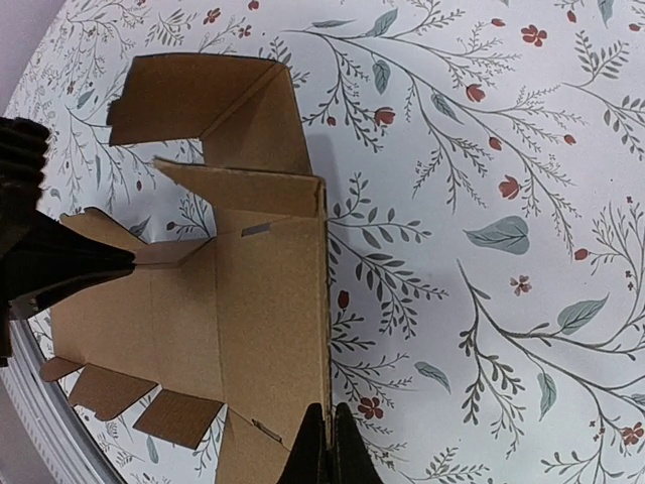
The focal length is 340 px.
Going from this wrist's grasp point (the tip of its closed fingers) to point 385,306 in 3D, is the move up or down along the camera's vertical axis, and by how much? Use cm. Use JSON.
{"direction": "up", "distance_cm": 1.9}

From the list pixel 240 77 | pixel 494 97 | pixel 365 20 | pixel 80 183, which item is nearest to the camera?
pixel 240 77

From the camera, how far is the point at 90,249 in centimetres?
14.7

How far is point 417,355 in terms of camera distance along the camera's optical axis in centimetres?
16.6

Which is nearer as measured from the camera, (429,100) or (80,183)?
(429,100)

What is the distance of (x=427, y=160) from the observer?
0.171 m

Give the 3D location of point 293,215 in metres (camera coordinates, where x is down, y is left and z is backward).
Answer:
(-0.010, 0.012, -0.134)

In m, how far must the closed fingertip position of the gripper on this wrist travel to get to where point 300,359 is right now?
0.042

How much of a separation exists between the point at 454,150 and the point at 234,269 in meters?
0.134

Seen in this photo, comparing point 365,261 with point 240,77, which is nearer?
point 240,77

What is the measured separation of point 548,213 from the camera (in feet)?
0.491

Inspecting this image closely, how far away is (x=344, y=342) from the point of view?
0.587 ft

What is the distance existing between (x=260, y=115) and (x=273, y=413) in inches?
5.68

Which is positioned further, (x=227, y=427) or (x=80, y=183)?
(x=80, y=183)

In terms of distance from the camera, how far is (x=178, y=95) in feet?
0.463

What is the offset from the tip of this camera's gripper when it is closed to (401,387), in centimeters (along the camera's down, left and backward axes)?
(2.5, -4.0, -7.4)

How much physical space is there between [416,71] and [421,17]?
0.041 metres

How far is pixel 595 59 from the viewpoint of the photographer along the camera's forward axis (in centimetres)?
14.1

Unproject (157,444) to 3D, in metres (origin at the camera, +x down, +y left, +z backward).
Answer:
(0.161, 0.131, -0.216)

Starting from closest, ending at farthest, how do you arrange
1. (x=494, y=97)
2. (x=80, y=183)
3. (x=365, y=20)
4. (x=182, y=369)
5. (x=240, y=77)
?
(x=240, y=77), (x=494, y=97), (x=365, y=20), (x=182, y=369), (x=80, y=183)

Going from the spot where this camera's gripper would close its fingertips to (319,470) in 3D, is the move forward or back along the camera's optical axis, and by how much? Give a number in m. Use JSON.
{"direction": "back", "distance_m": 0.032}

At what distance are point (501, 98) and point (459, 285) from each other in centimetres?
10.4

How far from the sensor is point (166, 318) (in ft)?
0.703

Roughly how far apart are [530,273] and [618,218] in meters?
0.062

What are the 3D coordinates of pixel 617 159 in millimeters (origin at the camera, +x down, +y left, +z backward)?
(-44, -161, -137)

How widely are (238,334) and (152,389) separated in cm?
10.5

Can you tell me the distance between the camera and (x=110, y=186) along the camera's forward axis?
0.808 feet
